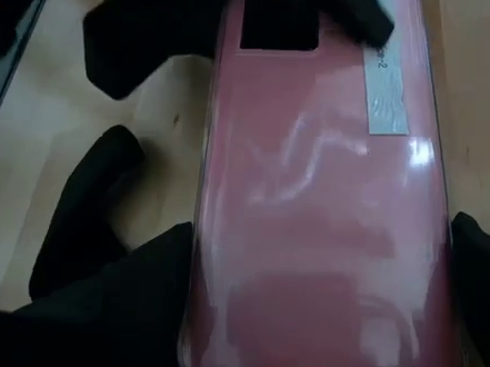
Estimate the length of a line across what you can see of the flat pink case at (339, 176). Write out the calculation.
Actual span ≈ 7.1 cm
Edges: (205, 176), (443, 176)
Span in pixels = 443 - 205 = 238 px
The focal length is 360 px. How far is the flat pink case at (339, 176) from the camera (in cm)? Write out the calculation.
Distance = focal length · actual span / span in pixels = 360 · 7.1 / 238 = 10.7 cm
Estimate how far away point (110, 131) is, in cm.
19.4
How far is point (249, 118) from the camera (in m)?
0.115
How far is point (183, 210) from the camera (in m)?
0.170
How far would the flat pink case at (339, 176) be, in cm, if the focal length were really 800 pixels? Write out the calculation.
Distance = focal length · actual span / span in pixels = 800 · 7.1 / 238 = 23.9 cm
